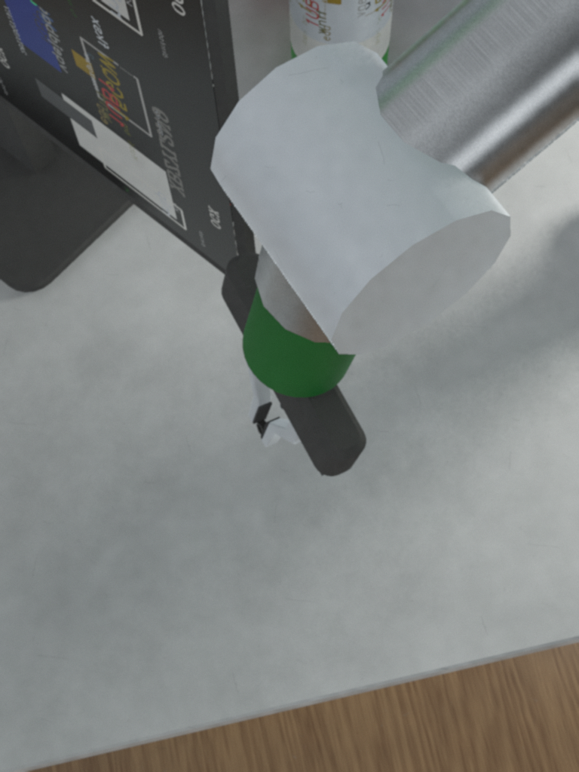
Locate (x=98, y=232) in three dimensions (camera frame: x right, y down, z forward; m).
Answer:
(-0.164, -0.132, 0.910)

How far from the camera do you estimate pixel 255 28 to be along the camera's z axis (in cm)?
99.7

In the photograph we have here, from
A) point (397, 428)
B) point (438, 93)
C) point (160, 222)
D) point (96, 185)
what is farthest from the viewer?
point (96, 185)

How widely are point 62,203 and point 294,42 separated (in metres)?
0.245

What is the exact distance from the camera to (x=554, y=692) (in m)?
1.545

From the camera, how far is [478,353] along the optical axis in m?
0.868

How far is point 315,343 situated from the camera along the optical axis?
0.527 metres

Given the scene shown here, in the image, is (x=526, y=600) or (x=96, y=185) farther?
(x=96, y=185)

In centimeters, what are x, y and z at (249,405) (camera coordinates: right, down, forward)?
(-3.3, 1.6, 85.6)

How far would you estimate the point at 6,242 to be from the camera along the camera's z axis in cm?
90.6

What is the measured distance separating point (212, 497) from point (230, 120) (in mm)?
428

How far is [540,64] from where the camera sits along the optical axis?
0.421 meters

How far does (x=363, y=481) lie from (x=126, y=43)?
395 mm

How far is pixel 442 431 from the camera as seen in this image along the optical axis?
844mm

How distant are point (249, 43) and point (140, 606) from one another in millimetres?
528

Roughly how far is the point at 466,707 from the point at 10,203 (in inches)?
39.83

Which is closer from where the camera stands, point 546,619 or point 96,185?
point 546,619

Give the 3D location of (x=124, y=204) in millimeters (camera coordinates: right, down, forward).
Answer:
(-142, -157, 918)

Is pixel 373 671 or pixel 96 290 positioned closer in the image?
pixel 373 671

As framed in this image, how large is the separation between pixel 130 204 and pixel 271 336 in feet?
1.388

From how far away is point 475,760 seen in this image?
1513 mm

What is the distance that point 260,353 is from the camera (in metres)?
0.564

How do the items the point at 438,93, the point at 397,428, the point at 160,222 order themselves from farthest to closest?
1. the point at 397,428
2. the point at 160,222
3. the point at 438,93
